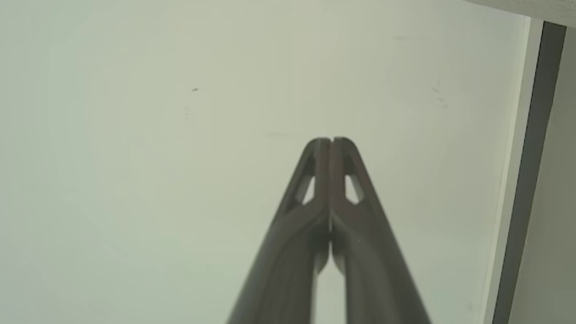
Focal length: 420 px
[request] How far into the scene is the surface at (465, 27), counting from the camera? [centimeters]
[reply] 58.0 cm
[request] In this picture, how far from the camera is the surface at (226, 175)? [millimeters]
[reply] 713 mm
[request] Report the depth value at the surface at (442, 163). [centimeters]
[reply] 69.4 cm
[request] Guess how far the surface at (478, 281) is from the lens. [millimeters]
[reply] 822 mm
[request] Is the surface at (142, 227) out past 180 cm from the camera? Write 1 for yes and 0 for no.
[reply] 0
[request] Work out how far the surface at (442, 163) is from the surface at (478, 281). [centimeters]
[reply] 30.7 cm
